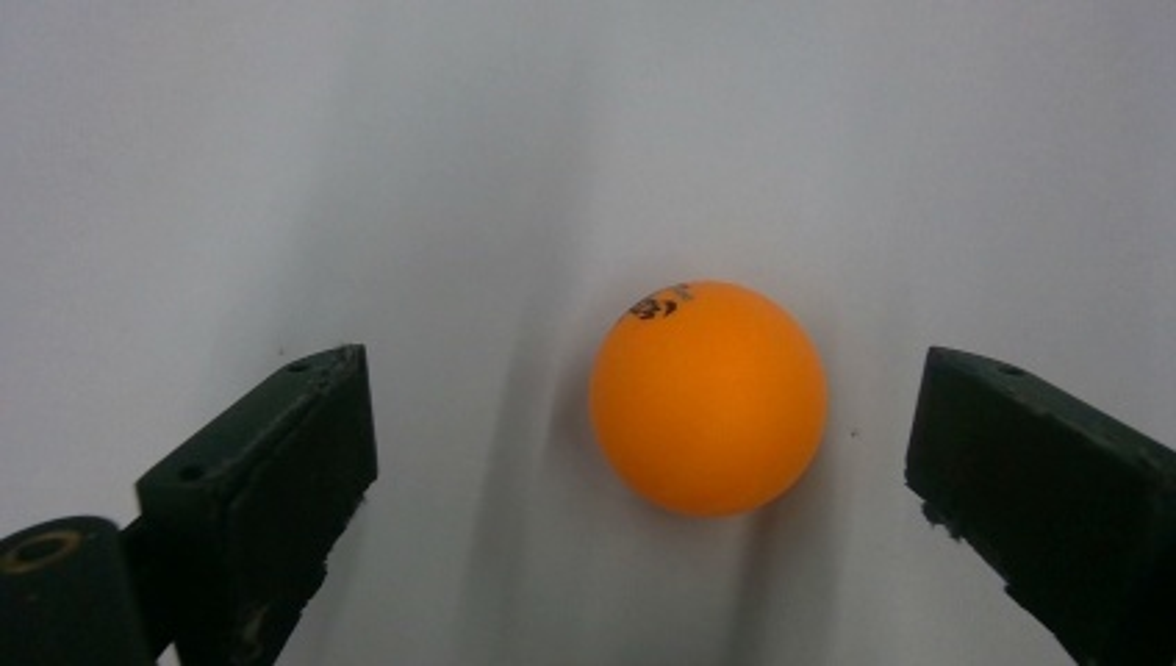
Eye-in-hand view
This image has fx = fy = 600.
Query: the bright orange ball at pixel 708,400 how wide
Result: 3.9 centimeters
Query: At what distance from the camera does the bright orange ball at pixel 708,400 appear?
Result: 9.2 centimeters
